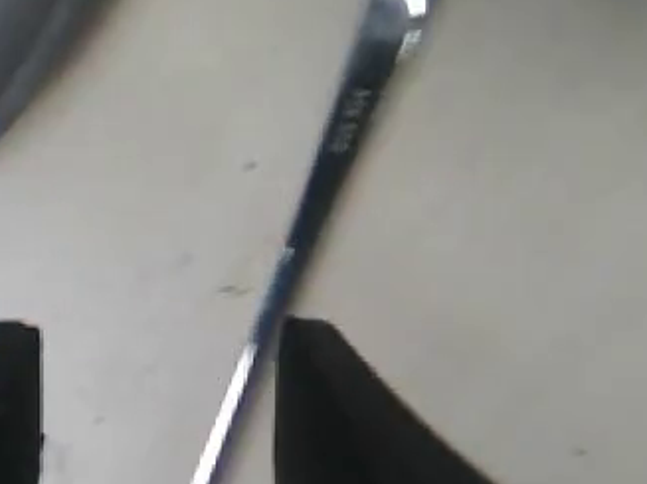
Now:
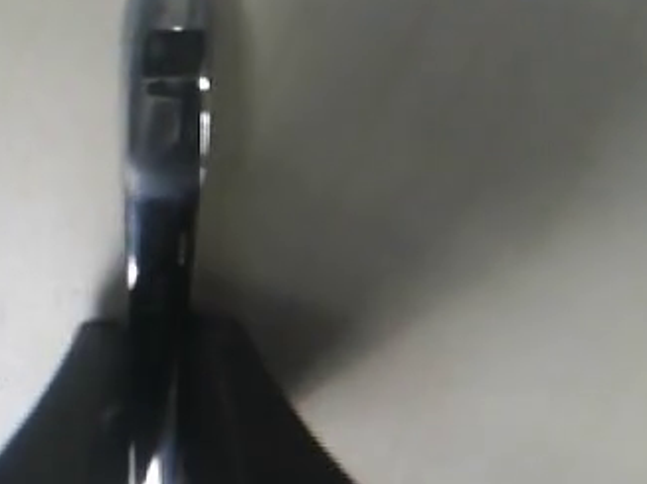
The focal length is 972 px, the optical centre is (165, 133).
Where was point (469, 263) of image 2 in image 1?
[640, 108]
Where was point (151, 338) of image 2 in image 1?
on the gripper
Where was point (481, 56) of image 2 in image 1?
out of view
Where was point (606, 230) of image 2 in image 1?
out of view
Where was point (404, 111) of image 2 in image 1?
out of view
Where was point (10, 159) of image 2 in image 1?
out of view
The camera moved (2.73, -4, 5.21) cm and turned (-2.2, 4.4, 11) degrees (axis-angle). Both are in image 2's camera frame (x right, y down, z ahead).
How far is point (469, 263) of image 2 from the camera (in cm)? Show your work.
Same point in image 1: (640, 108)
Lens distortion: small
With the camera's turn undone = (640, 108) rotated by (2.2, -4.4, -11) degrees = (536, -8)
Disparity in y = -8 - 263 = -271 px
Pixels from centre = -8 - 133 = -141 px
Depth = (focal length * move down - pixels from centre * move ahead) / disparity = (972 * (-4) - (-141) * 5.21) / (-271) = (-3888 - (-734.61)) / (-271) = -3153.39 / (-271) = 11.6 cm
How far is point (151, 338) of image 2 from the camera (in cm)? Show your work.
Same point in image 1: it moves with the camera, so can't triangulate
Estimated depth ~ 11.2 cm
